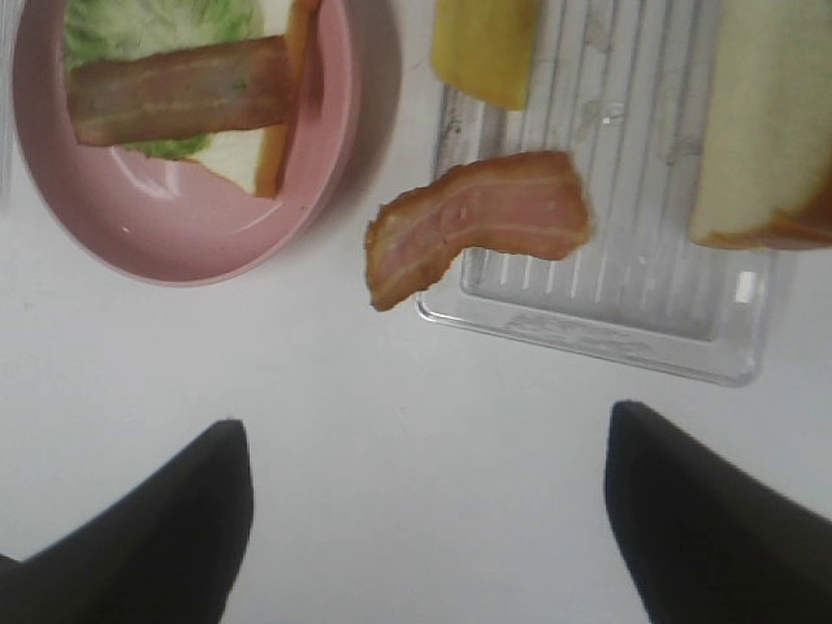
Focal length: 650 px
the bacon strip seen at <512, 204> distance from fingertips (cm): 19
